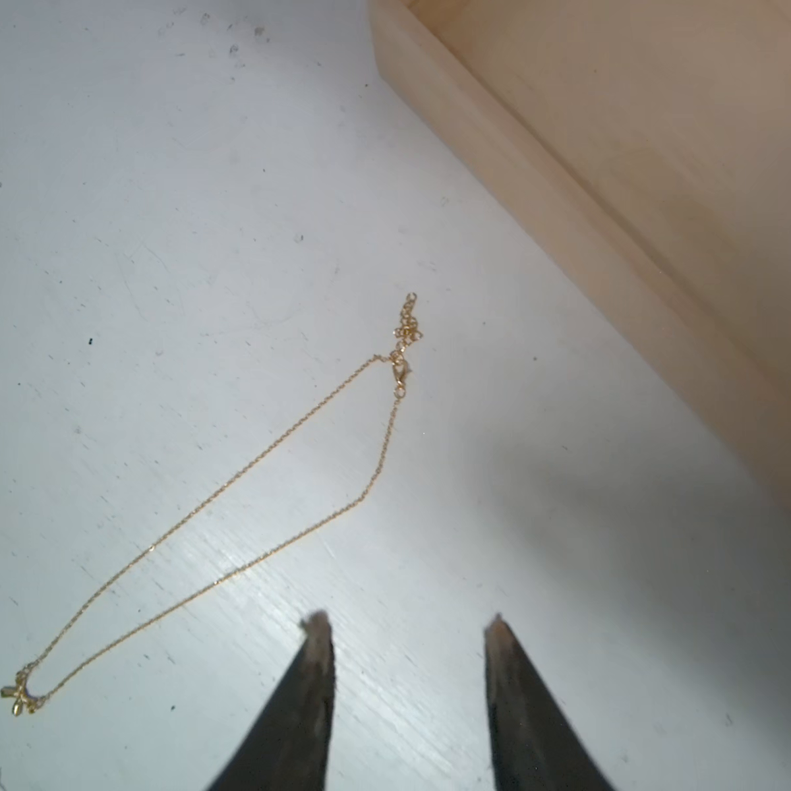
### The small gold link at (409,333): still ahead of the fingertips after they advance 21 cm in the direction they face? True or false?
false

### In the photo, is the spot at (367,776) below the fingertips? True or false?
True.

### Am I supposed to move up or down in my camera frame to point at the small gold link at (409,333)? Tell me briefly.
Up in the wrist-cam view.

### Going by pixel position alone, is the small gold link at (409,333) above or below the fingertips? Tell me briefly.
In the photo, the small gold link at (409,333) is above the fingertips.

